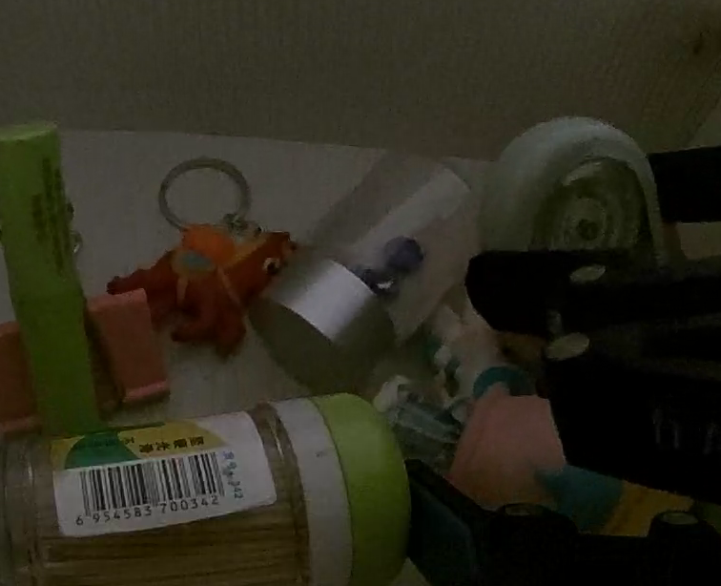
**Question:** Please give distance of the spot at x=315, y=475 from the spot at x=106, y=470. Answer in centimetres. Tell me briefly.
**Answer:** It comes to 3.9 cm.

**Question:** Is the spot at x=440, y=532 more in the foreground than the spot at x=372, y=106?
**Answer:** yes

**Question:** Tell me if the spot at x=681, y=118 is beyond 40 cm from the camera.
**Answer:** no

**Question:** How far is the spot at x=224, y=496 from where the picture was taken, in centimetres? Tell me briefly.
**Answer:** Close to 12.5 cm.

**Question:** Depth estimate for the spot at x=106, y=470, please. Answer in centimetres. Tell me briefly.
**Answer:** 12.3 cm or so.

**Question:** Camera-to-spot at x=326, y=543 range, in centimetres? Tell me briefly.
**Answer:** I'd estimate 12.7 cm.

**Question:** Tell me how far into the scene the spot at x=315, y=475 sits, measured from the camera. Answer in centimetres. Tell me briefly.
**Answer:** Looks like 13.1 cm.

